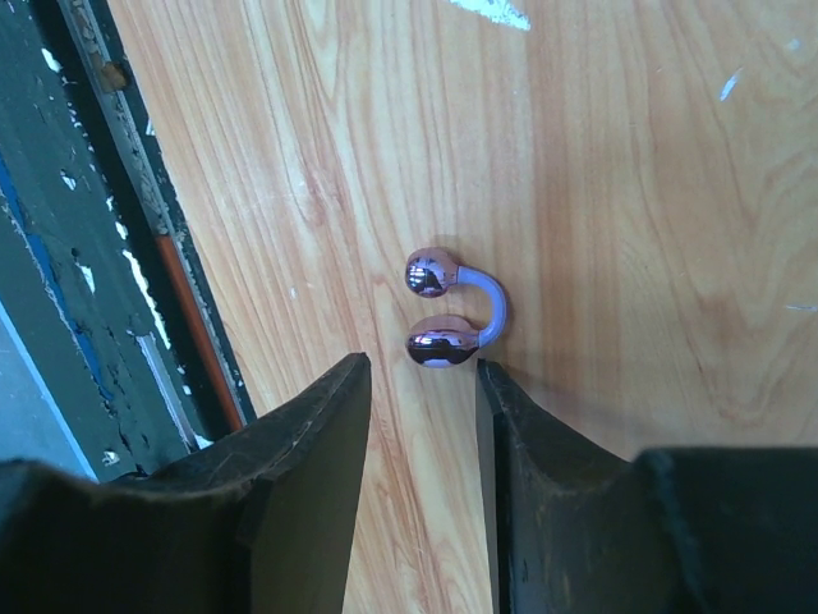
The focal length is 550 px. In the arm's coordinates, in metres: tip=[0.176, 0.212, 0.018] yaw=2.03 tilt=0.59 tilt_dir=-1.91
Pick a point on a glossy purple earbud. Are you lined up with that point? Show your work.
Glossy purple earbud: pixel (446, 339)
Going straight down, the gripper lands at: (421, 370)
Error right in the image ≈ 0.007 m
Error up in the image ≈ 0.011 m
Image right, in the arm's axes = (cos(yaw), sin(yaw)) = (cos(2.03), sin(2.03)) = (-0.443, 0.896)
Image up, in the arm's axes = (-sin(yaw), cos(yaw)) = (-0.896, -0.443)
Move = error right × image right + error up × image up = 0.007 × (-0.443, 0.896) + 0.011 × (-0.896, -0.443) = (-0.013, 0.001) m
Goal = tip + move = (0.176, 0.212) + (-0.013, 0.001) = (0.163, 0.213) m
Distance to move = √((-0.013)² + 0.001²) = 0.013 m
Lined up (within 0.02 m)? 0.013 < 0.02, so yes
